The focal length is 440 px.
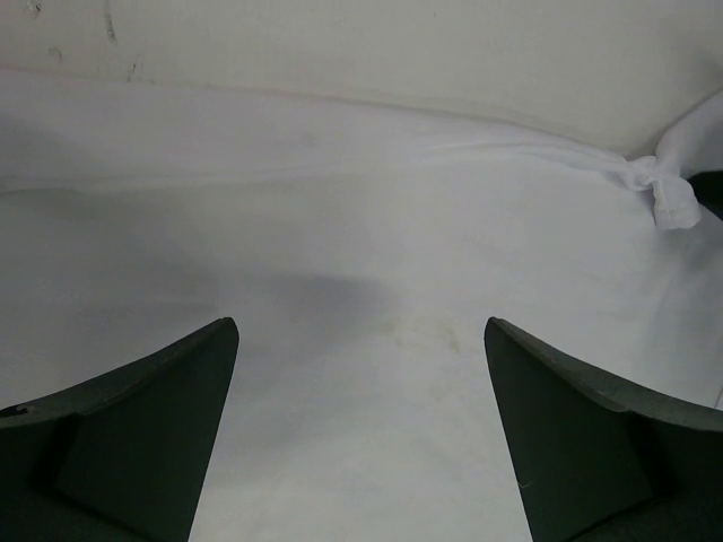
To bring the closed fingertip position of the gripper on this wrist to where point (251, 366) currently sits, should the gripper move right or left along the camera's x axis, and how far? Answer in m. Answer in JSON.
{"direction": "left", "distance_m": 0.041}

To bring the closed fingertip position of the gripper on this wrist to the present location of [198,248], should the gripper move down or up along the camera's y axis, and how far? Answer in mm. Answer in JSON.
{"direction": "up", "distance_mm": 28}

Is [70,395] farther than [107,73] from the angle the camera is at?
No

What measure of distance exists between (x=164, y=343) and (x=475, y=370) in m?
0.14

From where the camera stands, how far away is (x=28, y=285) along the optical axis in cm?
13.5

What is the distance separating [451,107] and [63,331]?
0.588ft

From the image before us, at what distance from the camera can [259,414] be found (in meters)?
0.17

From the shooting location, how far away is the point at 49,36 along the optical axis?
0.13m

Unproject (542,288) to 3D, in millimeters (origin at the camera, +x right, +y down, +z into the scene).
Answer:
(97, 6, 240)

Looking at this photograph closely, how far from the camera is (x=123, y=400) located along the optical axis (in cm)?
8.2

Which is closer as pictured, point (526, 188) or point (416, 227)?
point (416, 227)

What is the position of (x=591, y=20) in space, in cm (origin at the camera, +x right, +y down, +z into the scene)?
(12.9, -14.6, 24.9)

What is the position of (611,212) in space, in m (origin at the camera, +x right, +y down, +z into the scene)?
(0.148, -0.039, 0.263)

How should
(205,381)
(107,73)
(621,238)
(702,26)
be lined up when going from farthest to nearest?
(702,26) → (621,238) → (107,73) → (205,381)

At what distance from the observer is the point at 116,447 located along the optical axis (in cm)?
7.9

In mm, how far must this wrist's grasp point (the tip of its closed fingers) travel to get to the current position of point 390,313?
48

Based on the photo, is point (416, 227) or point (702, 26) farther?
point (702, 26)

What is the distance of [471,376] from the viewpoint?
0.721ft

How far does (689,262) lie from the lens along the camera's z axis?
0.31 metres

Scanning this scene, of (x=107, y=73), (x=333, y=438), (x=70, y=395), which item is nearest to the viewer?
(x=70, y=395)

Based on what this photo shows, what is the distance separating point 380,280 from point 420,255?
2.4cm

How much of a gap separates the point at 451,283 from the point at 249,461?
11.7 centimetres

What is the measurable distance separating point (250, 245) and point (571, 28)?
21.4cm

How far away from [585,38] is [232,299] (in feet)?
0.79

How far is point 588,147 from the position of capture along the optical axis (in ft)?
0.82

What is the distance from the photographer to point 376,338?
0.19m

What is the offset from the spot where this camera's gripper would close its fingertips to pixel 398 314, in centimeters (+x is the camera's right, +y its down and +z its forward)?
(1.7, -0.1, 4.9)
